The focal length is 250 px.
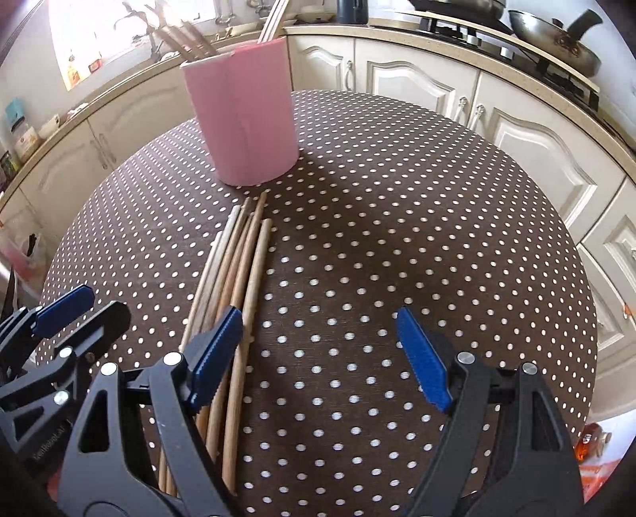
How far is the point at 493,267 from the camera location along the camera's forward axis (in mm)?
136

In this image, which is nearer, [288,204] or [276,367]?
[276,367]

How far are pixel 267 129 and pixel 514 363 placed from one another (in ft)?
0.744

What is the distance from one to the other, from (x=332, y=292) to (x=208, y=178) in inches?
6.32

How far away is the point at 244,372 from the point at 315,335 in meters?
0.043

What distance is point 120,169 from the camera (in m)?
0.253

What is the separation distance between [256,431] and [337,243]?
0.394ft

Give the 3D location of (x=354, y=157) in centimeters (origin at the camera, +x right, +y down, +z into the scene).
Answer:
(3.2, -7.9, 21.1)

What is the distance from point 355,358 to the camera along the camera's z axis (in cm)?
11.3

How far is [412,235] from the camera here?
0.511 ft

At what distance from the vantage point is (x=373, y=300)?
0.131 meters

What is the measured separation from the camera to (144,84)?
1.848 feet

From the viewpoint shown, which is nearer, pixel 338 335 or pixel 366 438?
pixel 366 438

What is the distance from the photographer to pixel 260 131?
0.159 meters

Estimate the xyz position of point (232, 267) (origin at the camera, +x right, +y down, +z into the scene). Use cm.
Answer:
(-5.4, 1.5, 14.6)

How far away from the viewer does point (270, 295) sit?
0.137 m

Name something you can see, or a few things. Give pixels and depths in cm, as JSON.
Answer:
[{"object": "pink cylindrical holder", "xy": [247, 115], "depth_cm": 14.5}, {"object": "brown polka-dot table", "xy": [397, 238], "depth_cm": 15.5}]
